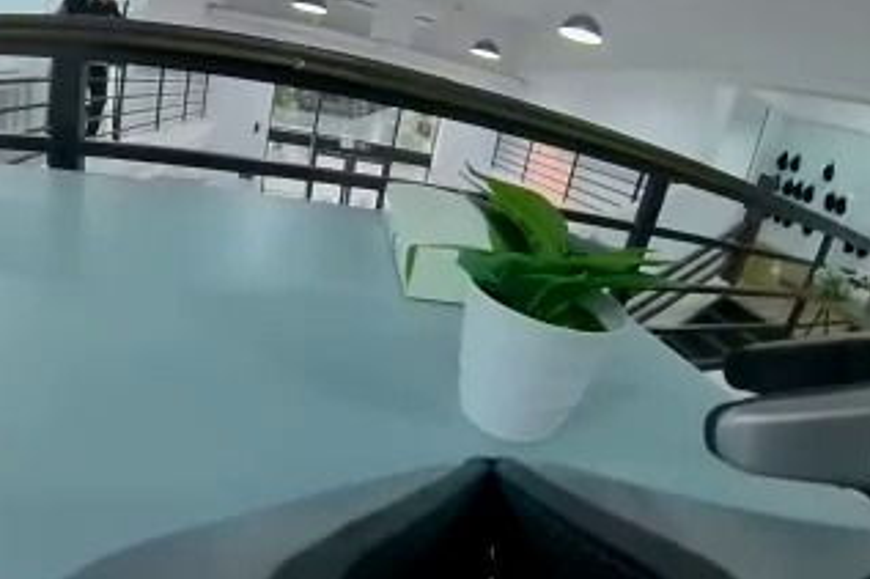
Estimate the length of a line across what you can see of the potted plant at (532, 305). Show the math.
Actual size ~ 13.4 cm
Opposite edges: (473, 418), (570, 234)
Size in the image = sqrt((570 - 473)**2 + (418 - 234)**2) = 208 px
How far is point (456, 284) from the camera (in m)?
0.421
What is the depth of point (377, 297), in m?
0.414
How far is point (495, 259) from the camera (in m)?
0.242
